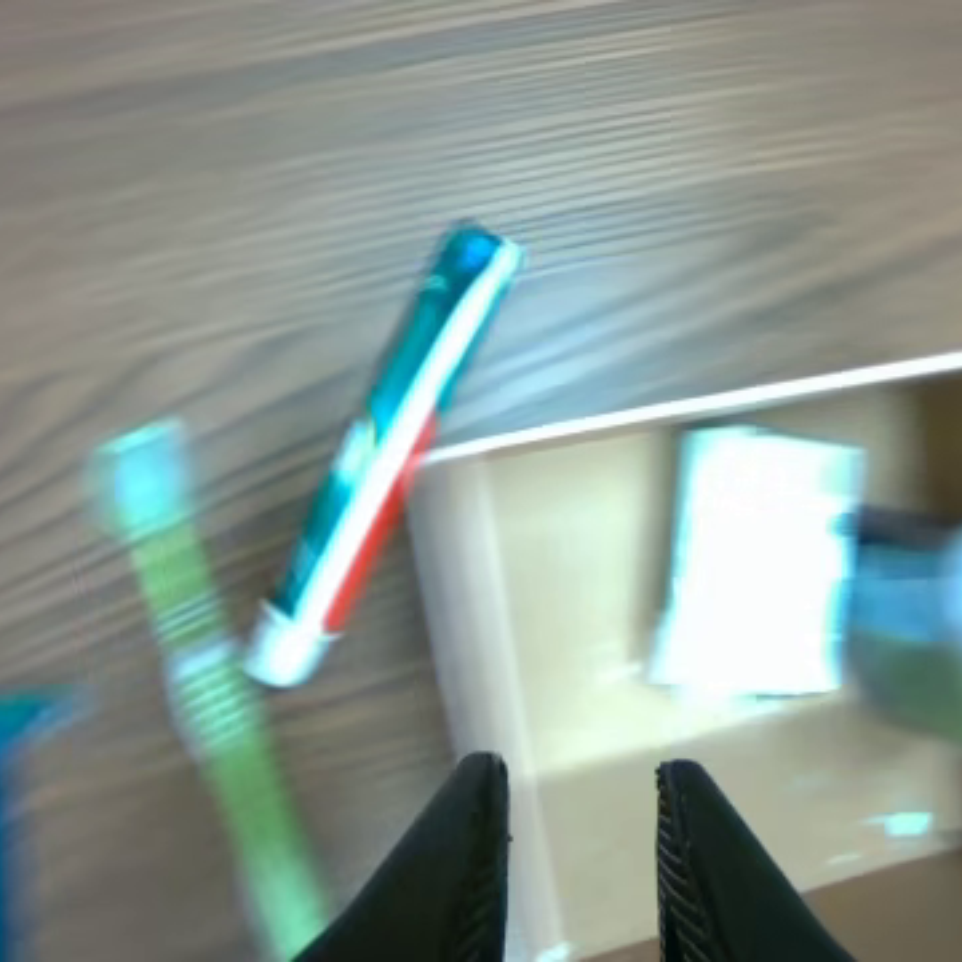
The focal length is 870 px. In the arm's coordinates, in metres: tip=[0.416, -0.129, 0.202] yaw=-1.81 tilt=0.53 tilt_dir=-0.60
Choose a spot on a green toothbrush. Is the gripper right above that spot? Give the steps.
Green toothbrush: pixel (142, 463)
Going straight down, the gripper lands at: (461, 599)
Gap right in the picture ≈ -0.104 m
Gap up in the picture ≈ 0.045 m
Picture right, in the arm's axes = (cos(yaw), sin(yaw)) = (cos(-1.81), sin(-1.81)) = (-0.237, -0.972)
Picture up, in the arm's axes = (-sin(yaw), cos(yaw)) = (0.972, -0.237)
Move = gap right · picture right + gap up · picture up = -0.104 · (-0.237, -0.972) + 0.045 · (0.972, -0.237) = (0.068, 0.090) m
Goal = tip + move = (0.416, -0.129) + (0.068, 0.090) = (0.484, -0.039) m
Distance to move = √(0.068² + 0.090²) = 0.113 m
Lined up (within 0.02 m)? 0.113 ≥ 0.02, so no
